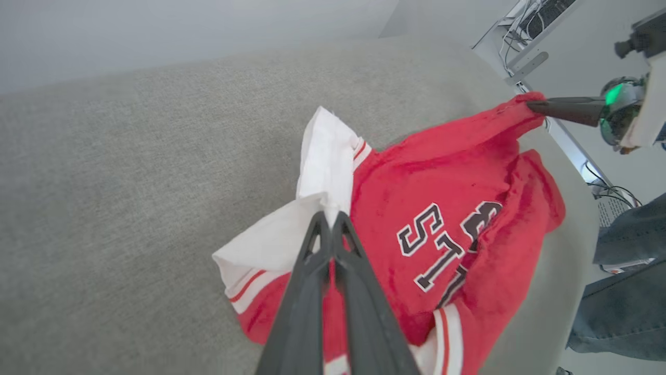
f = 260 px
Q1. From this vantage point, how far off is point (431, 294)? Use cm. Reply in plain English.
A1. The range from the camera to point (431, 294) is 22.2 cm.

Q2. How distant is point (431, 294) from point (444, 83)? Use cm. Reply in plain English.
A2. Taking depth into account, point (444, 83) and point (431, 294) are 35.5 cm apart.

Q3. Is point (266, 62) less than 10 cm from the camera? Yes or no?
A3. No.

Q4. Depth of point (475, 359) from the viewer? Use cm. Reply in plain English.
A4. In this image, the depth of point (475, 359) is roughly 19.7 cm.

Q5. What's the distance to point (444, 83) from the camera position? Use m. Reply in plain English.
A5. The depth of point (444, 83) is 0.435 m.

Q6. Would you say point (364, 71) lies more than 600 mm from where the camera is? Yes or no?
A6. No.

